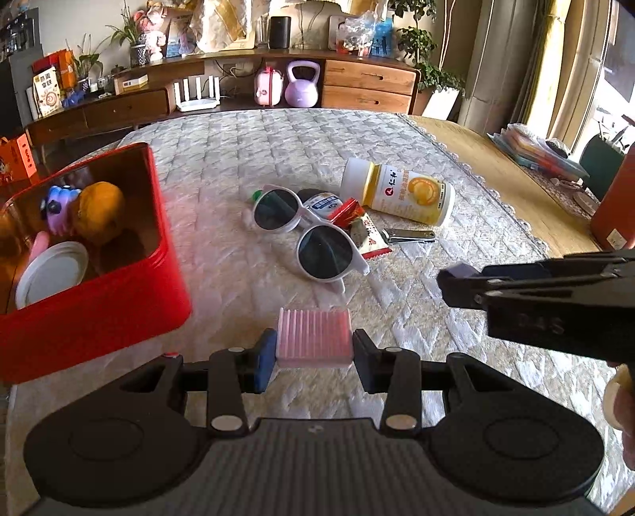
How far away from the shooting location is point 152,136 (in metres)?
0.370

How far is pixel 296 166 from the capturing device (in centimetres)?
33.9

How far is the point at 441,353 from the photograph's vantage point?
0.599 ft

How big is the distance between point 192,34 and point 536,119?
2010 mm

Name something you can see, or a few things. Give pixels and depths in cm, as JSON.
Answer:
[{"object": "pink ribbed block", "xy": [313, 337], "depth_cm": 13.7}, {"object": "red open box", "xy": [120, 302], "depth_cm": 13.9}, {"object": "small round tin", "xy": [322, 199], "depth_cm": 26.4}, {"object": "yellow-labelled white bottle", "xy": [401, 190], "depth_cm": 25.3}, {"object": "orange ball", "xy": [99, 210], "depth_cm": 18.8}, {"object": "red-white snack packet", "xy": [370, 238], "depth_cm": 23.8}]

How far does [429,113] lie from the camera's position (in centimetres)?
149.8

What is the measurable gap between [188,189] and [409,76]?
5.004 ft

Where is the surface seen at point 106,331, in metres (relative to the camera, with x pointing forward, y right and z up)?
(0.146, -0.127, -0.041)

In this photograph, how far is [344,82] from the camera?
1.339m

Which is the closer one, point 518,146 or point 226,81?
point 518,146

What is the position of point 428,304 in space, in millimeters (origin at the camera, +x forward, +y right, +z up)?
(211, 85, -30)

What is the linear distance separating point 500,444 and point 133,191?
339 millimetres

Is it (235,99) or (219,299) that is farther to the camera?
(235,99)

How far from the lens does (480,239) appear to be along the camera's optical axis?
0.899ft

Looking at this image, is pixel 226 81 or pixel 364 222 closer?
pixel 364 222

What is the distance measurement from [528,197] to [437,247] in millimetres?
260

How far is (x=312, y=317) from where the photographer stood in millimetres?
146

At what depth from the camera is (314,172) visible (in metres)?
0.330
